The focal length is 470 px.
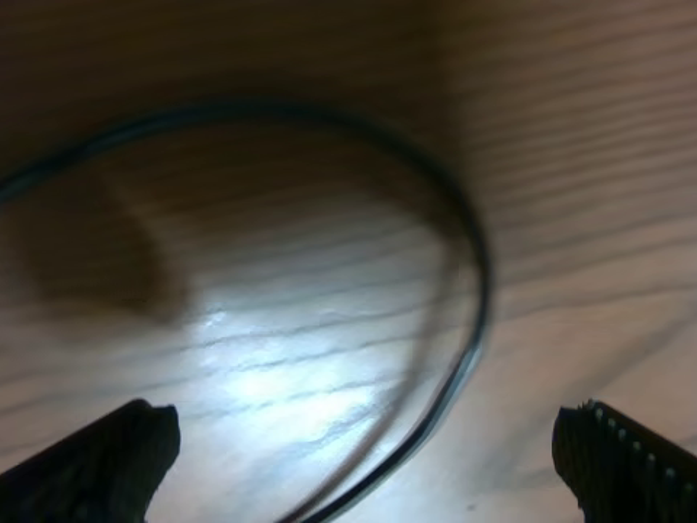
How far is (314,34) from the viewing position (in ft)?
0.354

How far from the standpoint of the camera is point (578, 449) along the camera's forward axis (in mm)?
81

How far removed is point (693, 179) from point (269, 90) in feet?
0.412

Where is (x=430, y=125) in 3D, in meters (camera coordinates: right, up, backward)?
(0.021, 0.034, -0.118)

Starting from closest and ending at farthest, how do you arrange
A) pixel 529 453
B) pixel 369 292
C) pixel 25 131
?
1. pixel 25 131
2. pixel 369 292
3. pixel 529 453

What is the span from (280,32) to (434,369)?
0.323ft

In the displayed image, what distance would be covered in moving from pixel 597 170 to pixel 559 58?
33mm

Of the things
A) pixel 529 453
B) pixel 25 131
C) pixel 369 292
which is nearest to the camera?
pixel 25 131

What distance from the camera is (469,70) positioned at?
0.116 m

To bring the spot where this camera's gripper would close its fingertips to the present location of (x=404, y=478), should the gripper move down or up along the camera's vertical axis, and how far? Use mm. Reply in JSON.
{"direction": "down", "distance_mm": 35}

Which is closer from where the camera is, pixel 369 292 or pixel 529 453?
pixel 369 292

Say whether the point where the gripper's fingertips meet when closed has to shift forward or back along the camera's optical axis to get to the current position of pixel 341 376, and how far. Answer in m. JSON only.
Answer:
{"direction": "forward", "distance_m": 0.039}

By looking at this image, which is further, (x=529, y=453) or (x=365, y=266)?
(x=529, y=453)

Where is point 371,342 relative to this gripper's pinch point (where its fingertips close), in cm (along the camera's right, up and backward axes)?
(0.3, 1.1, -3.7)

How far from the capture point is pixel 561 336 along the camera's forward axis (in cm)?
14.4

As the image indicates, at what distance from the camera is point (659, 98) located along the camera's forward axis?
12.7cm

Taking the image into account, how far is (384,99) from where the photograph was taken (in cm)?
11.5

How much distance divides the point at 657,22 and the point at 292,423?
14.8 cm

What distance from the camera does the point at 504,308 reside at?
137 millimetres

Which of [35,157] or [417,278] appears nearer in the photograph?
[35,157]

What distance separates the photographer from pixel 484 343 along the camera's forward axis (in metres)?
0.139

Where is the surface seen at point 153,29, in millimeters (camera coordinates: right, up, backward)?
(-42, 50, -102)

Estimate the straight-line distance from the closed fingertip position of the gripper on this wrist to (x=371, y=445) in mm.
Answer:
52

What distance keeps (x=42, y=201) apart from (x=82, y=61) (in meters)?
0.032

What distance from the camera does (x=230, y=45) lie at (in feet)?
0.347

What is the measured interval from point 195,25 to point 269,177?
3.6 cm

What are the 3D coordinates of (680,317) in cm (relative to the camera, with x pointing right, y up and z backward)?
(11.0, -1.9, -15.0)
